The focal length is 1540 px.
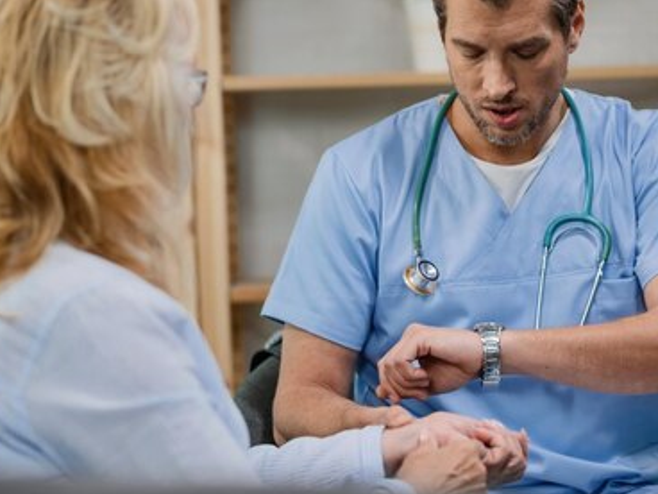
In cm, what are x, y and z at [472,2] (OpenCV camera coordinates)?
(18, -31, 197)

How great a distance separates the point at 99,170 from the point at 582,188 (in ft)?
3.32

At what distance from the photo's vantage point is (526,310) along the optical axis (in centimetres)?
194

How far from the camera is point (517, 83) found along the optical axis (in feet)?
6.45

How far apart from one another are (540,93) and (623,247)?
226mm

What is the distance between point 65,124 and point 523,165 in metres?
1.04

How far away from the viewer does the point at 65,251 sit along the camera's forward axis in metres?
1.07

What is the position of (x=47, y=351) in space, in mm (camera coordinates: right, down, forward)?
(-185, 69, 1011)

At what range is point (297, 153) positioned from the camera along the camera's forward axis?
344 cm

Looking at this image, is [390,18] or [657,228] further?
[390,18]

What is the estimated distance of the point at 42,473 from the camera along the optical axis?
3.38 feet

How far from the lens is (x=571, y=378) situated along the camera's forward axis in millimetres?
1796

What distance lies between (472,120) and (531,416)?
405 millimetres

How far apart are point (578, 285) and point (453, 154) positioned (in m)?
0.25

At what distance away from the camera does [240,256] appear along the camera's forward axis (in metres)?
3.47

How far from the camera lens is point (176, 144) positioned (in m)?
1.15

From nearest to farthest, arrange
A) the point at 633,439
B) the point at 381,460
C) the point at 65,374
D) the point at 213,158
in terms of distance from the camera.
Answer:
the point at 65,374 → the point at 381,460 → the point at 633,439 → the point at 213,158

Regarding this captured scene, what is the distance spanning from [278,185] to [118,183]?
237 cm

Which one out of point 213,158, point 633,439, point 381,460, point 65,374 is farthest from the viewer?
point 213,158

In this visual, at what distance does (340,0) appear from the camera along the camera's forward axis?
3.42 metres

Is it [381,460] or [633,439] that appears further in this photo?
[633,439]

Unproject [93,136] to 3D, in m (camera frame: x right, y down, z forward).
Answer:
(-0.17, -0.08, 1.09)

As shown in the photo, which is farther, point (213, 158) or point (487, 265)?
point (213, 158)
